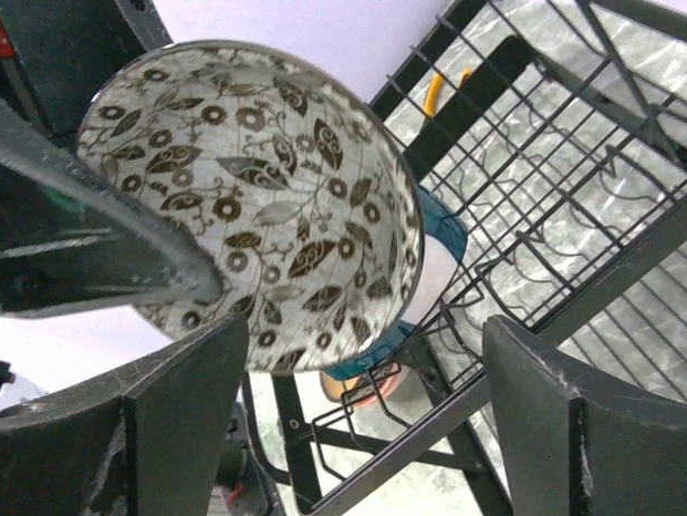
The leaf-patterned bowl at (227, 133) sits 0.18 m from the camera.
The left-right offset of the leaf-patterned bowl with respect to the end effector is 0.05 m left.
